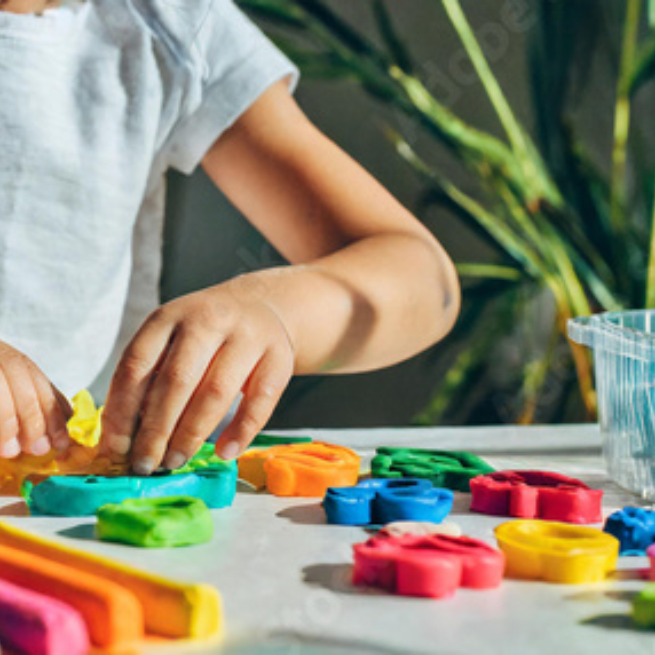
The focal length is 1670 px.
At its longest, the blue plasticine at (131, 486) measures roughly 8.1 cm.
In this photo, of the molded clay shape at (147, 587) and the blue plasticine at (131, 486), the one closer to the camera is the molded clay shape.
